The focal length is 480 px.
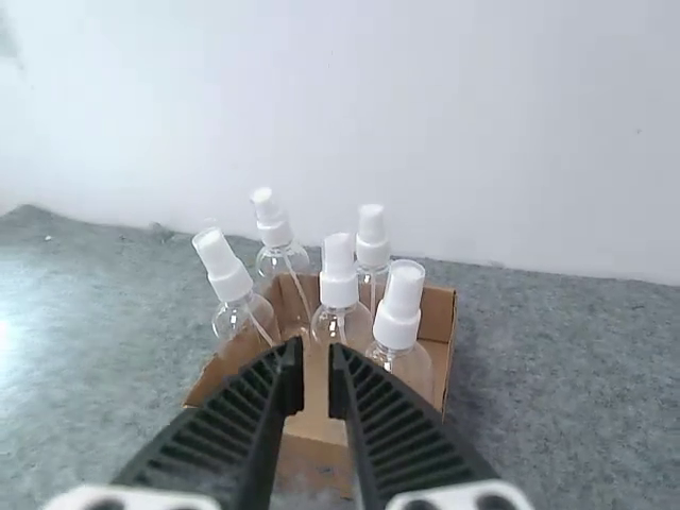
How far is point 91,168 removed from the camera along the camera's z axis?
682mm

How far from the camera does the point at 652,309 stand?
482 millimetres

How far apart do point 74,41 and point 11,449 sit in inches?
18.24

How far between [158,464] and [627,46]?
1.620ft

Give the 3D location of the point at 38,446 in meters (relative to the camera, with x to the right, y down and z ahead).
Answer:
(-0.250, 0.153, 0.384)

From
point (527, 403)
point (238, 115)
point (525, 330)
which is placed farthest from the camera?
point (238, 115)

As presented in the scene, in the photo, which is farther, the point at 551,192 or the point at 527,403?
the point at 551,192

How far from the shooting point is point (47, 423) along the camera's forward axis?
404 millimetres

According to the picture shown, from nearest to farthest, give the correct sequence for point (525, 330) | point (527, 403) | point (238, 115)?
point (527, 403) < point (525, 330) < point (238, 115)

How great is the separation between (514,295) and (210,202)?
40.8 cm

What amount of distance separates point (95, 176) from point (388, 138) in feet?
1.46

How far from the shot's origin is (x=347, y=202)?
0.58 metres

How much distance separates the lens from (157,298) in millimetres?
543

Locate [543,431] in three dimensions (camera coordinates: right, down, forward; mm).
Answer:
(152, 138, 378)

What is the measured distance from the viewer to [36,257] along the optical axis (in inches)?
24.83

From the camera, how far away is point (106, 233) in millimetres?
678

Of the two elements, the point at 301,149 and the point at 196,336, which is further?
the point at 301,149

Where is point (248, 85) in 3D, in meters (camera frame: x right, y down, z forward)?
(-0.112, -0.188, 0.529)

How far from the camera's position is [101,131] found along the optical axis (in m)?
0.64

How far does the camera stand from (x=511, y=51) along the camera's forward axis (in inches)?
17.29

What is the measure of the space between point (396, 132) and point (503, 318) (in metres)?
0.22

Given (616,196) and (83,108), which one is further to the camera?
(83,108)

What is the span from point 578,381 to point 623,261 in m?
0.18
